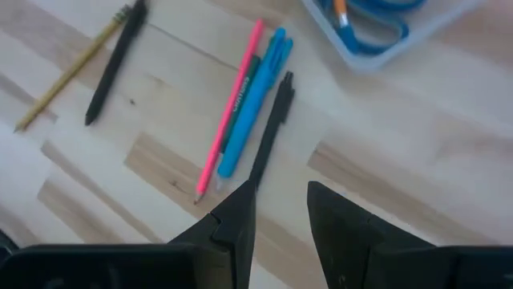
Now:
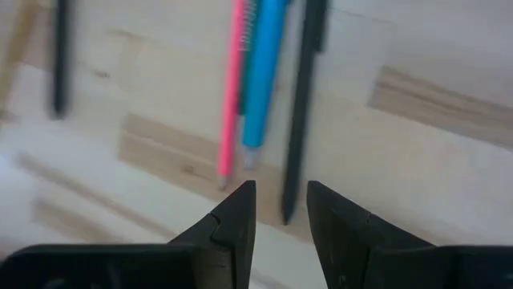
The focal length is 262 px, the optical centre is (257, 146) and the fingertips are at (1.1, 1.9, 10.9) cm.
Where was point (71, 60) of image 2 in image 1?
[114, 87]
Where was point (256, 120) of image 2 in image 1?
[231, 159]
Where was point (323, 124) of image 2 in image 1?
[276, 171]
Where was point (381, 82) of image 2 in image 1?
[318, 151]
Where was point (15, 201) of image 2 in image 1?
[28, 177]
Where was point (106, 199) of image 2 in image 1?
[101, 191]
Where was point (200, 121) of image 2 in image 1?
[193, 150]
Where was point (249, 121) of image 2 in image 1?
[226, 158]
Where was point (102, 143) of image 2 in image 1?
[115, 148]
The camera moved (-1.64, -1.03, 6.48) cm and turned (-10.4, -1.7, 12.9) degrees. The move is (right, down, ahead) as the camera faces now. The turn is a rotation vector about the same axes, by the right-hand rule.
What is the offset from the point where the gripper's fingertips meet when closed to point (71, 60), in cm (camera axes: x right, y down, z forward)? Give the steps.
In image 1: (114, 87)
Lens distortion: small
Without the rotation = (114, 87) rotated by (10.4, 1.7, -12.9) degrees = (102, 71)
Shift in x = 102 − 71 = 31 px
Pixels from centre = 102 − 257 = -155 px
Depth = (focal length × move right − pixels from centre × move ahead) ÷ shift = (262 × (-1.64) − (-155) × 6.48) ÷ 31 = (-429.68 − (-1004.4)) ÷ 31 = 574.72 ÷ 31 = 18.5 cm
Right of the camera ≈ -13.3 cm
Down from the camera ≈ -6.1 cm
Offset = (right, down, depth) − fingertips = (-13.3, -6.1, 18.5) − (1.1, 1.9, 10.9) = (-14.4, -8.0, 7.6) cm
Would the fingertips close on that exact spot? no
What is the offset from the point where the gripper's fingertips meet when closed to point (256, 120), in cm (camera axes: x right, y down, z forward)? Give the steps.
In image 1: (231, 159)
Lens distortion: small
Without the rotation = (231, 159) rotated by (10.4, 1.7, -12.9) degrees = (237, 116)
Shift in x = 237 − 256 = -19 px
Pixels from centre = 237 − 257 = -20 px
Depth = (focal length × move right − pixels from centre × move ahead) ÷ shift = (262 × (-1.64) − (-20) × 6.48) ÷ (-19) = (-429.68 − (-129.6)) ÷ (-19) = -300.08 ÷ (-19) = 15.8 cm
Right of the camera = (x − centre x) × depth ÷ focal length = (256 − 257) × 15.8 ÷ 262 = -0.1 cm
Down from the camera = (y − centre y) × depth ÷ focal length = (120 − 146) × 15.8 ÷ 262 = -1.6 cm
Offset = (right, down, depth) − fingertips = (-0.1, -1.6, 15.8) − (1.1, 1.9, 10.9) = (-1.2, -3.5, 4.9) cm
Would the fingertips close on that exact spot? no
